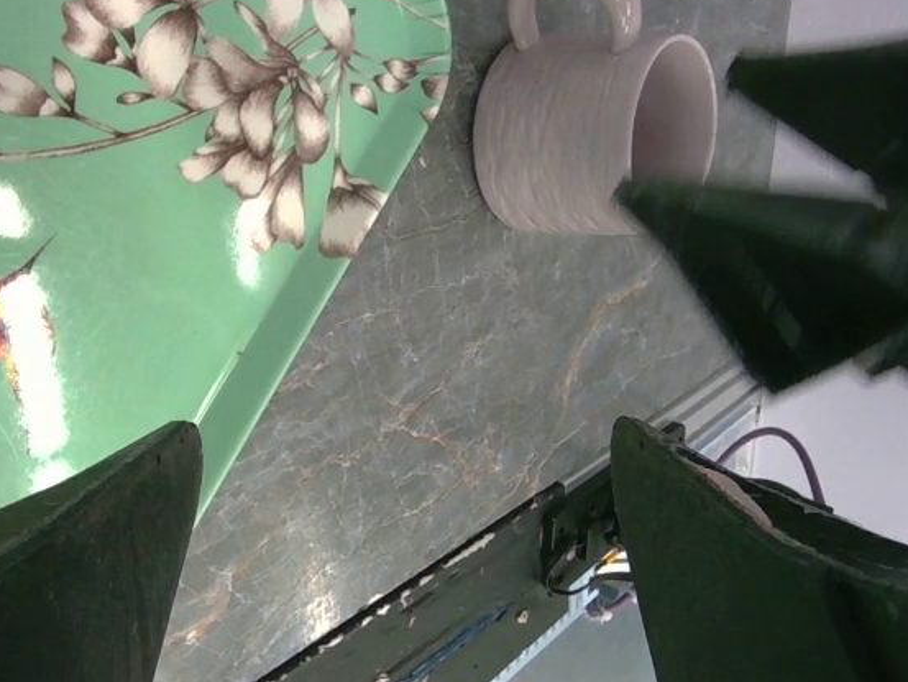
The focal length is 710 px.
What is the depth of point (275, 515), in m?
0.318
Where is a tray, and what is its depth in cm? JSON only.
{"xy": [59, 153], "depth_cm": 21.9}
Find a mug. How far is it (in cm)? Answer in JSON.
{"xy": [596, 112], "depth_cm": 31.3}
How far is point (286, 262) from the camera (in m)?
0.289
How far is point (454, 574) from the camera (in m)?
0.426
